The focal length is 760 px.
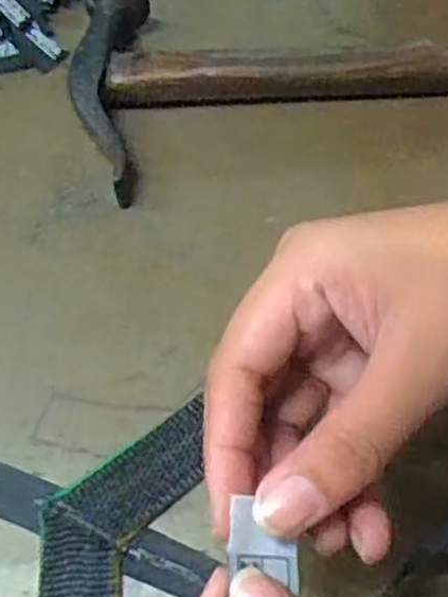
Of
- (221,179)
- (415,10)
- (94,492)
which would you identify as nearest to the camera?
(94,492)

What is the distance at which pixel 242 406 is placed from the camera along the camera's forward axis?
0.202m

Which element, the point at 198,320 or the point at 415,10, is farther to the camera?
the point at 415,10

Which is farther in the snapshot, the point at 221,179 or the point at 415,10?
the point at 415,10

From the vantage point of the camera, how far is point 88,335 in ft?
1.036

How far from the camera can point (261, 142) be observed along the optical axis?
1.180 ft

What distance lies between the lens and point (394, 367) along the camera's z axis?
192 millimetres

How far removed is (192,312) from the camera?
31.6cm

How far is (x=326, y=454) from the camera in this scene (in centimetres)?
19.2

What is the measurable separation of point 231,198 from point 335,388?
0.138 m

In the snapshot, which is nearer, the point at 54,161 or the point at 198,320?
the point at 198,320

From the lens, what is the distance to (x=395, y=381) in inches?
7.54

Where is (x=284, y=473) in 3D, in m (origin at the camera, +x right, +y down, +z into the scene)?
(0.015, 0.043, 0.193)

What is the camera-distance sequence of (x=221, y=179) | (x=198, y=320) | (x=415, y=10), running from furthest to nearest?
(x=415, y=10)
(x=221, y=179)
(x=198, y=320)

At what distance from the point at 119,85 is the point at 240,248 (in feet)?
0.336

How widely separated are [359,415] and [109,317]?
15.1 cm

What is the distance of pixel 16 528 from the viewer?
277 mm

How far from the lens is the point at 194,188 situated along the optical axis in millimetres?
348

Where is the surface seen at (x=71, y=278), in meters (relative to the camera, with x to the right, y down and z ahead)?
(-0.064, -0.009, 0.329)

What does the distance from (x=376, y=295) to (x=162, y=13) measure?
0.877ft

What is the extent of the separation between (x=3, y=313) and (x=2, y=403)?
0.039m

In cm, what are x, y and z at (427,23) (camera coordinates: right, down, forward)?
(10.5, -14.2, 37.9)

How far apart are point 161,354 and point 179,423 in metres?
0.031
